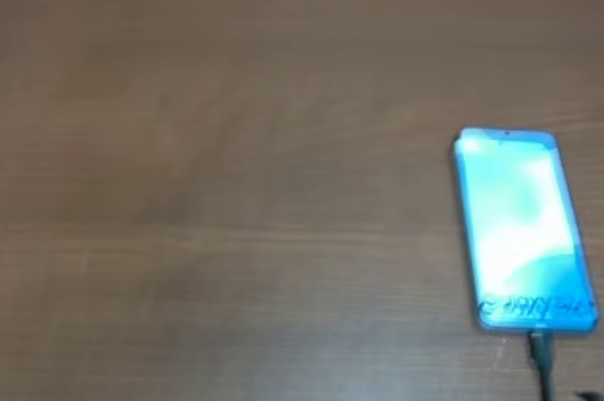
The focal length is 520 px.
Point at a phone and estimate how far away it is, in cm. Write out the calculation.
Location: (528, 261)
Opposite edges: (467, 238), (576, 221)
Size in the image = √((576 − 467)² + (238 − 221)²) = 110 px
Physical size ≈ 7.9 cm
Depth = focal length × physical size ÷ size in the image = 520 × 7.9 ÷ 110 = 37.3 cm
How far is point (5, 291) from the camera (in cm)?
33.1
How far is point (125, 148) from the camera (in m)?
0.39
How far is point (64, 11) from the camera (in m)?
0.47
